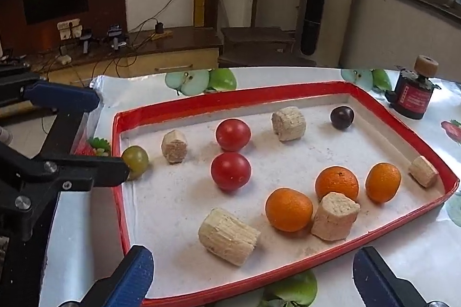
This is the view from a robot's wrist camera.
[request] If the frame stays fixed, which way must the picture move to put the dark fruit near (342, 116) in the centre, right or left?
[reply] left
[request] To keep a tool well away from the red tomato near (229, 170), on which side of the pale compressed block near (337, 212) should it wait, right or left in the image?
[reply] right
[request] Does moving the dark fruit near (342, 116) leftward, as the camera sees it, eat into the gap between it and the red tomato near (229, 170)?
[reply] yes
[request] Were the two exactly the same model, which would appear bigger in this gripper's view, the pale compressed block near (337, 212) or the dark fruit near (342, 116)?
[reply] the pale compressed block
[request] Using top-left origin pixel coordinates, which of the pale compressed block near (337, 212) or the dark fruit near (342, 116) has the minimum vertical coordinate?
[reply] the dark fruit
